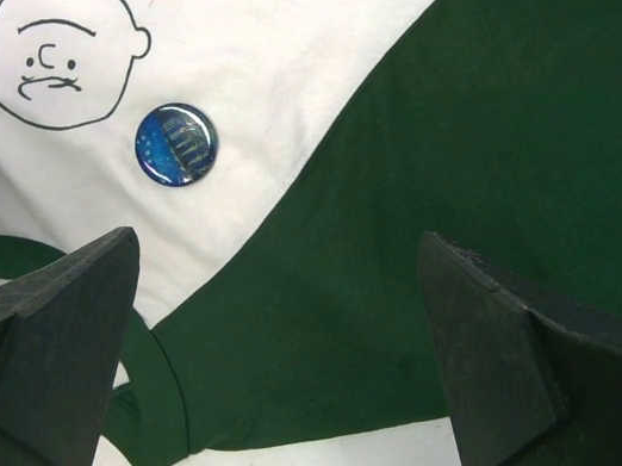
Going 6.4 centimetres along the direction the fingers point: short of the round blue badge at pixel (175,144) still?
yep
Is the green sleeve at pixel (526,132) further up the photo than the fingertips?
yep
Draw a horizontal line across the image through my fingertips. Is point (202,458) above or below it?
below
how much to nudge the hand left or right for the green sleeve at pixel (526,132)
right 11.5 centimetres
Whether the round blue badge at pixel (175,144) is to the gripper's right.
nope
